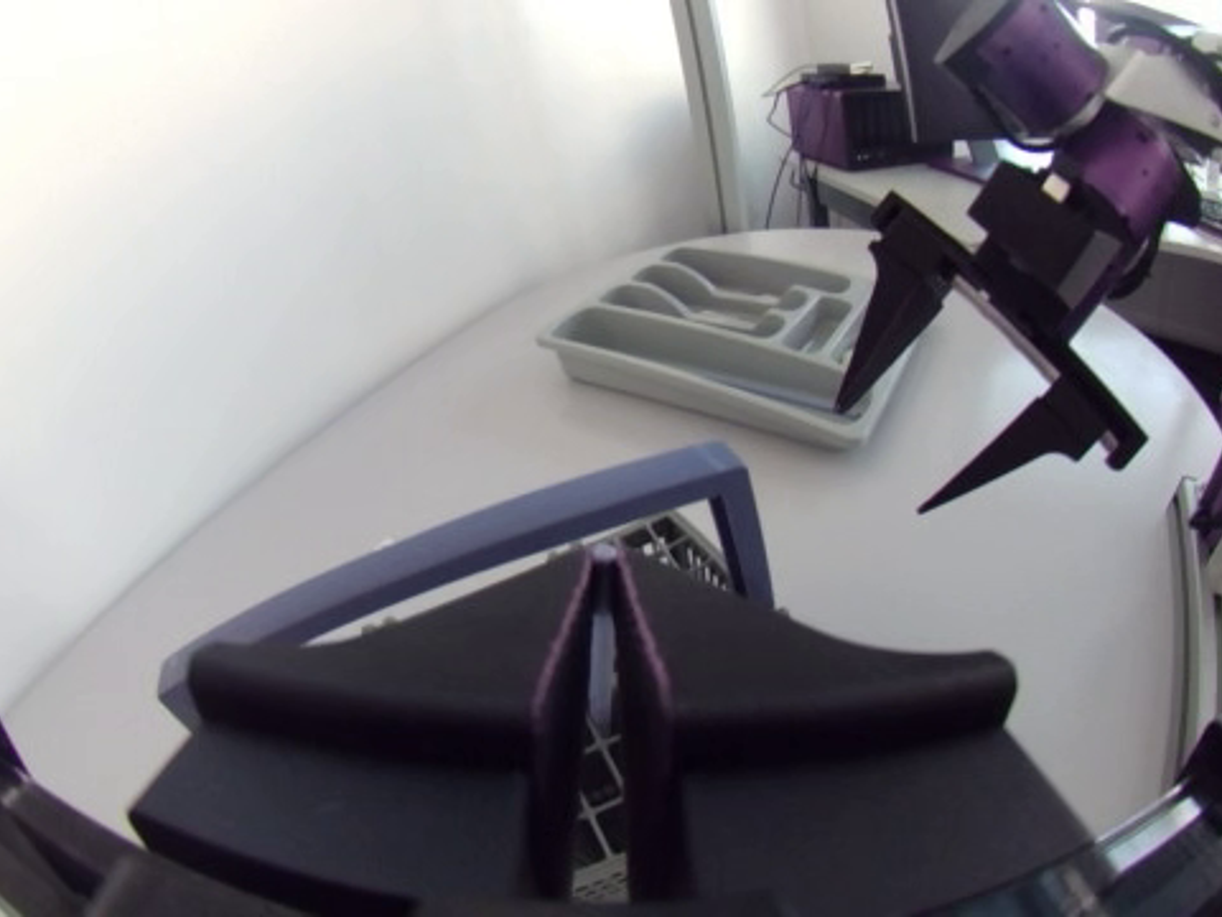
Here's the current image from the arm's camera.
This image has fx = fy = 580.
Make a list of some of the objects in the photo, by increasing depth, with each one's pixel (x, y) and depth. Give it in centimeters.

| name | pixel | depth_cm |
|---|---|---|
| gray cutlery tray | [759, 342] | 53.5 |
| black computer monitor | [940, 110] | 93.5 |

